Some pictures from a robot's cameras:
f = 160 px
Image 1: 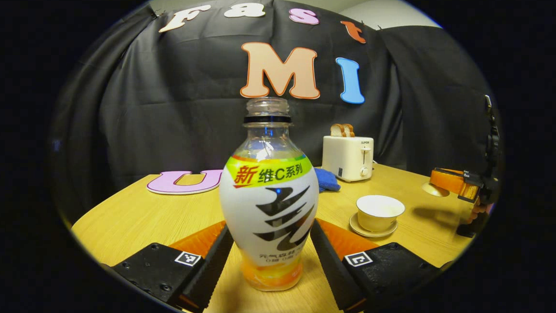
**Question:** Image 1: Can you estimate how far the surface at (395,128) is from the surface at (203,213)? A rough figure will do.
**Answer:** 112 centimeters

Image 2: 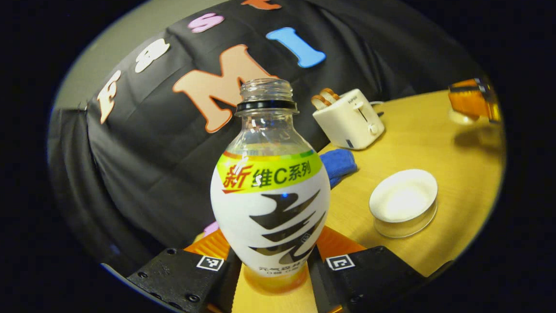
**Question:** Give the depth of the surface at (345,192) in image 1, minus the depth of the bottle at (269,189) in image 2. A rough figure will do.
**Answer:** 38 centimeters

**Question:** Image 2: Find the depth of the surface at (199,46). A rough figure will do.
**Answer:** 50 centimeters

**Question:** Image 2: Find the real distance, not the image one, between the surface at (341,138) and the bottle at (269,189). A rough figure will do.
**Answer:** 50 centimeters

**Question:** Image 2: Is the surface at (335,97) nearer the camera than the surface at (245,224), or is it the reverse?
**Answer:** the surface at (245,224)

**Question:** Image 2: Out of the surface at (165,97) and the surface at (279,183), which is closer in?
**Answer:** the surface at (279,183)

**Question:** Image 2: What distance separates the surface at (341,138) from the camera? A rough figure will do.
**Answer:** 50 centimeters

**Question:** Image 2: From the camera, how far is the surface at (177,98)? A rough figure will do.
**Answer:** 54 centimeters

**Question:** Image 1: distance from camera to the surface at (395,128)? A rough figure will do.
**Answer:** 78 centimeters

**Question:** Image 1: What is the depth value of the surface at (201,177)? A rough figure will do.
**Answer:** 60 centimeters

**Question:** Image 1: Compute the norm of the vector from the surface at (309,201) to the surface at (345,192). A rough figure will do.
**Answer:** 40 centimeters

